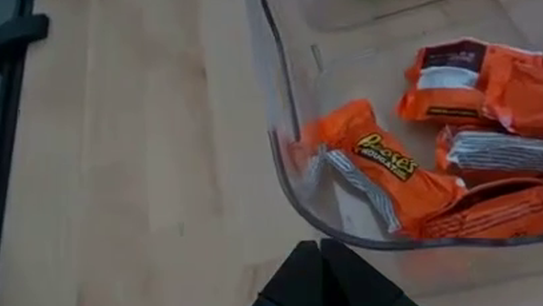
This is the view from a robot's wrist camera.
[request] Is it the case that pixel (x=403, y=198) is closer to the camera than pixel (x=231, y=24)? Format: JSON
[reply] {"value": true}
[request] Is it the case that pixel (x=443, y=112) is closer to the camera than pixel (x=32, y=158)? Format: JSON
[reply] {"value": true}
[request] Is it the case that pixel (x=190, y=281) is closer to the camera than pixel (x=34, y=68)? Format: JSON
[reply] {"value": true}
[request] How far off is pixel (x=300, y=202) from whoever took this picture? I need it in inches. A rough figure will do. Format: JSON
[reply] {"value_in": 9}
